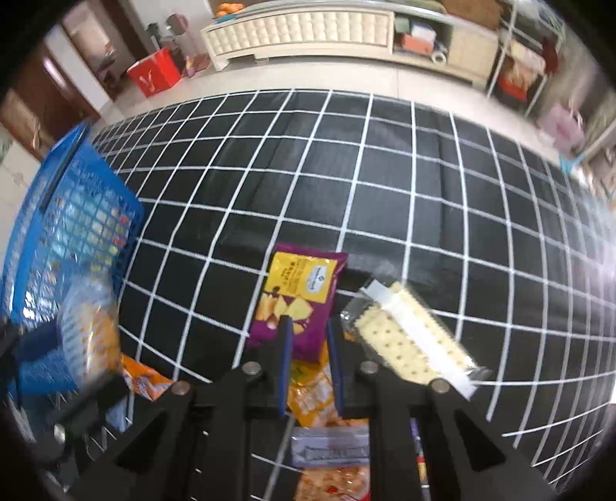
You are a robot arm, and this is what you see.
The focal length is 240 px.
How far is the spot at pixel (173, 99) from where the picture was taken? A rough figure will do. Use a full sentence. In camera coordinates, the spot at pixel (173, 99) has a depth of 44 inches.
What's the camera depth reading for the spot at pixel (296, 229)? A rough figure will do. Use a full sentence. From the lens, the spot at pixel (296, 229) is about 8 inches away.
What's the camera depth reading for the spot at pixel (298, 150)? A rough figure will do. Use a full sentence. Looking through the camera, the spot at pixel (298, 150) is about 9 inches away.
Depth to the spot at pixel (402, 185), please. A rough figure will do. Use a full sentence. The photo places the spot at pixel (402, 185) at a depth of 8 inches.
